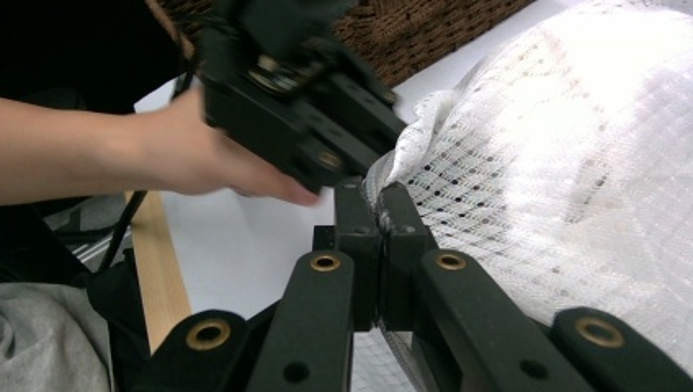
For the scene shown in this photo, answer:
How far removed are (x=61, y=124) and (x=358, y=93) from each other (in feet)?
0.61

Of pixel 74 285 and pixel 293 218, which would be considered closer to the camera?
pixel 293 218

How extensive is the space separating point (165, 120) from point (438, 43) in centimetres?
28.7

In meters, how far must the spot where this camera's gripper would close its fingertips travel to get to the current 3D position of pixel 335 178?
0.04

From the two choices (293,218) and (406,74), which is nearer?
(293,218)

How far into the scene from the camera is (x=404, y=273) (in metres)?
0.08

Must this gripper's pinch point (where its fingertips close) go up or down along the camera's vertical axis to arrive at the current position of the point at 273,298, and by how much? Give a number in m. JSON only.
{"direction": "down", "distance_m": 0.071}

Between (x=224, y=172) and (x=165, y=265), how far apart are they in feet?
0.66

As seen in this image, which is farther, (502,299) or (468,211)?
(468,211)

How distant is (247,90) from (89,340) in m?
0.28

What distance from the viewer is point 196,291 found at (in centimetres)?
29.4

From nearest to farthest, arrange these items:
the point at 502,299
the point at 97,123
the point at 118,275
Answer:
1. the point at 502,299
2. the point at 97,123
3. the point at 118,275

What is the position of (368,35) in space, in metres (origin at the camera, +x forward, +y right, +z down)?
(0.319, 0.020, -0.145)

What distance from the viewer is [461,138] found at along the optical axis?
0.497ft

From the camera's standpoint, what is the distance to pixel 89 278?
1.212 feet

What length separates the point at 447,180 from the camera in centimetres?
15.2

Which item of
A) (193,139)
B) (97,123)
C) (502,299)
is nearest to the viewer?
(502,299)

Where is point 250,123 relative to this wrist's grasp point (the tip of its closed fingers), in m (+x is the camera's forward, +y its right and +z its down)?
(0.036, -0.049, -0.037)

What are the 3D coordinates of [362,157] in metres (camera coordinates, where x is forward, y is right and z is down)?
(0.150, 0.007, -0.016)

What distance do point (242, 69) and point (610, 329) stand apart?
14.3cm

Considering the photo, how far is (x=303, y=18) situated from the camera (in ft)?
0.41

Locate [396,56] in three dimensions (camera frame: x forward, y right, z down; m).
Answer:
(0.352, 0.050, -0.138)

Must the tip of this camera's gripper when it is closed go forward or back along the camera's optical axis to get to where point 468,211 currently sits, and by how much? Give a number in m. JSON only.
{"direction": "forward", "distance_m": 0.040}

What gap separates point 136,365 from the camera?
0.31m

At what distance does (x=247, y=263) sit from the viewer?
11.66 inches

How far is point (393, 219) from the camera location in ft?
0.28

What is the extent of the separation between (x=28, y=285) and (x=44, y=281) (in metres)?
0.06
